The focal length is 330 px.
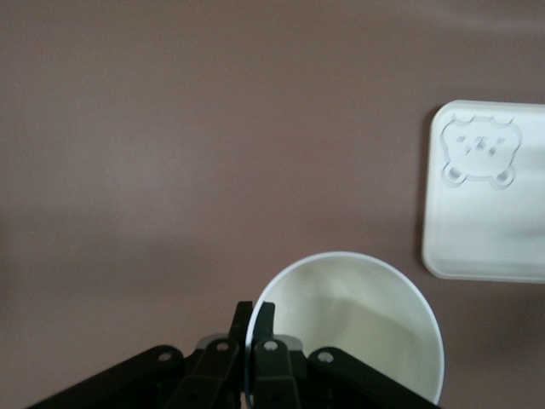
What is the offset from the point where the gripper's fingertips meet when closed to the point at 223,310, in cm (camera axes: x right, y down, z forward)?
(-5.7, 7.1, 26.3)

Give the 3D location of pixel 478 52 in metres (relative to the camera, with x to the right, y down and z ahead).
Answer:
(0.258, -0.198, 0.416)

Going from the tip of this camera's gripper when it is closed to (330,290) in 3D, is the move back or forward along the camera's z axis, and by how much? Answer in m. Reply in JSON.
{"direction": "forward", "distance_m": 0.035}

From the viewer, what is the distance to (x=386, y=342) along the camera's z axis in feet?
0.561

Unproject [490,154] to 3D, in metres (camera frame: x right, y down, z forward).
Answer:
(0.275, -0.068, 0.418)

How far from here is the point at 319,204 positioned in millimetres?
423

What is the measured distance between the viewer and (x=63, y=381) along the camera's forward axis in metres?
0.432

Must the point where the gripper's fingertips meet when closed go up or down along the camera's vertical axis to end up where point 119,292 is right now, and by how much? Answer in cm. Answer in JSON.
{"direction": "down", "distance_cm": 4.8}

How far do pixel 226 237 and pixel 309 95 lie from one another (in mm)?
208

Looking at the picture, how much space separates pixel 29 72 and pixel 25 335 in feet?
1.115

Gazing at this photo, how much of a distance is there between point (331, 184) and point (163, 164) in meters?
0.216

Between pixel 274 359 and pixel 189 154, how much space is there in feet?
1.147

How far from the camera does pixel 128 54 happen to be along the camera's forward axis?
415 mm

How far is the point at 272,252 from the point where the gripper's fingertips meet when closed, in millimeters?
261

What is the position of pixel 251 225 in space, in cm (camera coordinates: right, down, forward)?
(-3.0, 2.2, 42.4)

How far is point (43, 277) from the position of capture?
16.78 inches

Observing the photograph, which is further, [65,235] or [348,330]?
[65,235]

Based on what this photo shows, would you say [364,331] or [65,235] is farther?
[65,235]

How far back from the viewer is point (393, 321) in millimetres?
168

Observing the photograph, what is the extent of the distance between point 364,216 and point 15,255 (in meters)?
0.455

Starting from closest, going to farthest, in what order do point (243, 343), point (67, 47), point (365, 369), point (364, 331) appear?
1. point (365, 369)
2. point (243, 343)
3. point (364, 331)
4. point (67, 47)

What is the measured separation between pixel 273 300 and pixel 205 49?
34.4cm

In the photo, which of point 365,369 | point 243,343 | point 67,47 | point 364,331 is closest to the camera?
point 365,369

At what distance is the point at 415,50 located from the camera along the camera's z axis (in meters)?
0.416

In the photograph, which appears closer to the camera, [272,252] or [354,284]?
[354,284]

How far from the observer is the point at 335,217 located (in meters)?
0.424

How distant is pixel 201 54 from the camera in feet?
1.363
